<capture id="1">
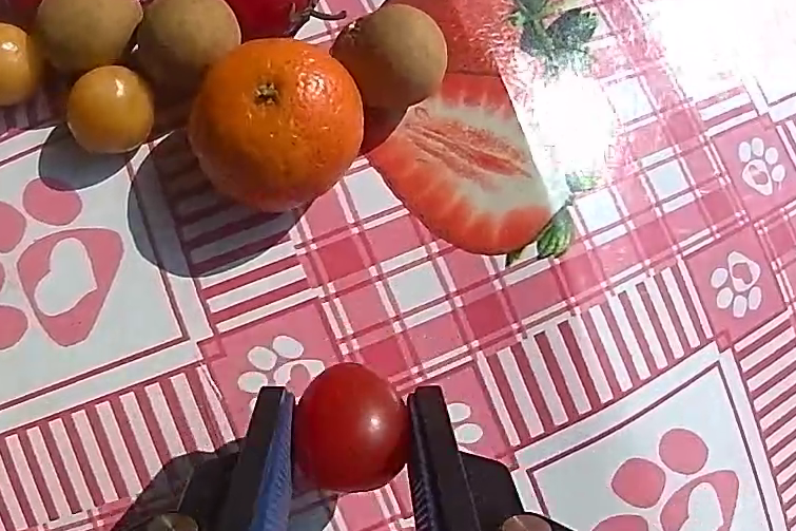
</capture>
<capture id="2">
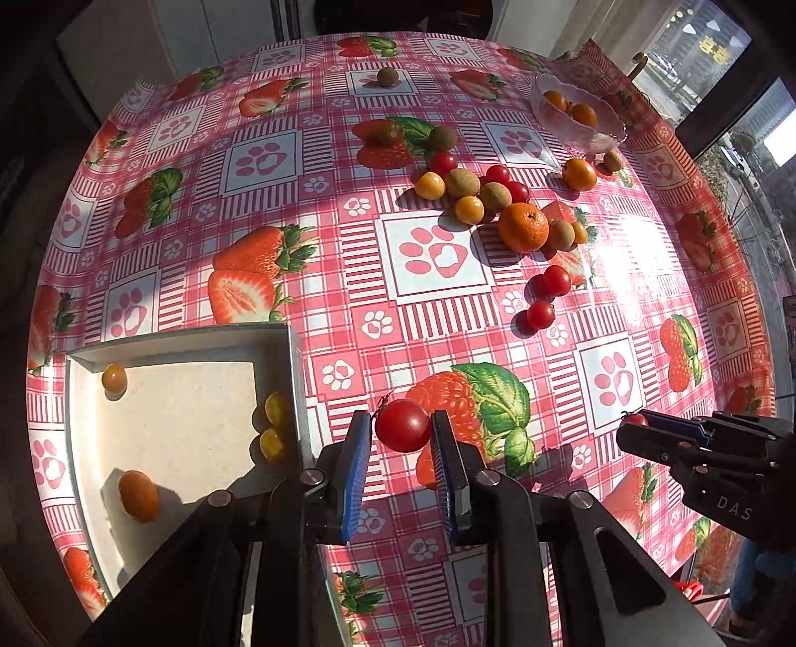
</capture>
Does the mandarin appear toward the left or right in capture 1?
left
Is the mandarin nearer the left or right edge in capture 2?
right
